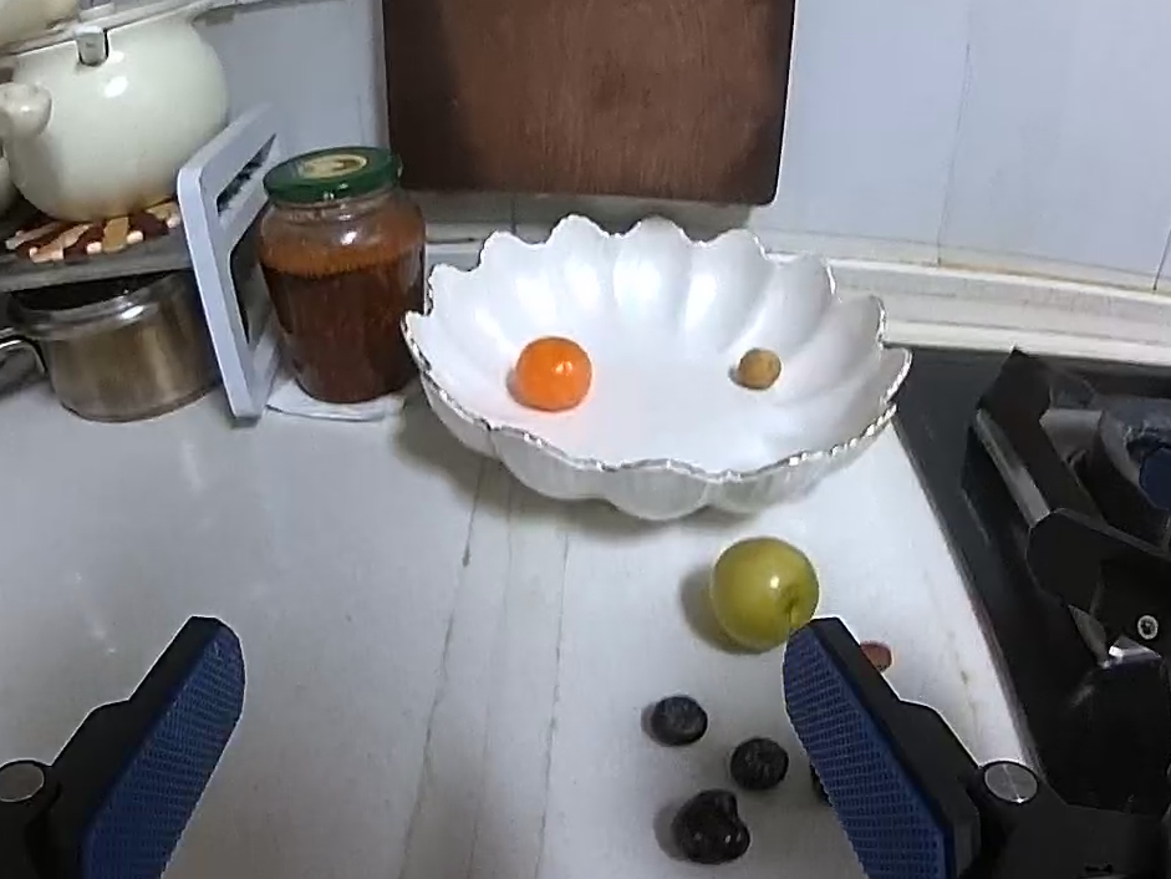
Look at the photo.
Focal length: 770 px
Question: After the green fruit near (x=762, y=594) and the small orange fruit near (x=554, y=372) trade places, the small orange fruit near (x=554, y=372) ends up on which side of where it started in the image, right or left?
A. right
B. left
Answer: A. right

Question: Is the green fruit near (x=762, y=594) closest to the left or right edge of the photo?
A. right
B. left
Answer: A. right

Question: If a curtain were drawn across the photo starting from the right edge, would the jar be hidden before the centre is?
A. yes
B. no
Answer: B. no

Question: If y grows downward from the top of the photo, does the green fruit near (x=762, y=594) have a bigger y than the small orange fruit near (x=554, y=372)?
A. no
B. yes
Answer: B. yes

